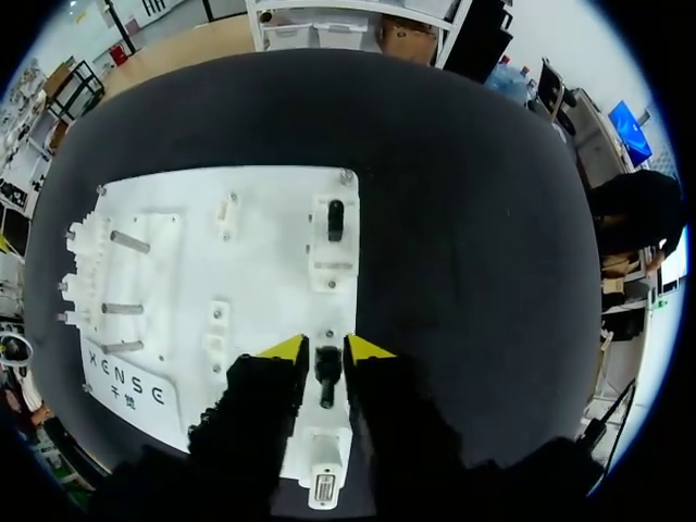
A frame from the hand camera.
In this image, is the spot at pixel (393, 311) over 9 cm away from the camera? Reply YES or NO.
YES
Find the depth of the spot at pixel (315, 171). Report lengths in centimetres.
About 17.0 cm
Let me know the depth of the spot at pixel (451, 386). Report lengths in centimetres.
About 14.4 cm
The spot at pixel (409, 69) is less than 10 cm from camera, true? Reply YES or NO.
NO
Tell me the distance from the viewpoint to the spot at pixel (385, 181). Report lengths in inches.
About 7.0 in
